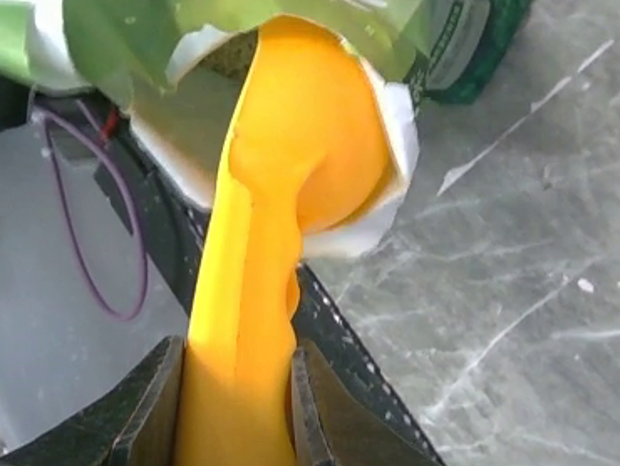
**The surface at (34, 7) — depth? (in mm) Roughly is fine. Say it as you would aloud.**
One hundred fifty-eight millimetres.

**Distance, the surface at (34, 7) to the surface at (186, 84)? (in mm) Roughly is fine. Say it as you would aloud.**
Sixty-one millimetres.

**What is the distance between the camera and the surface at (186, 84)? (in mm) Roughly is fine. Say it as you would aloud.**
Two hundred twelve millimetres.

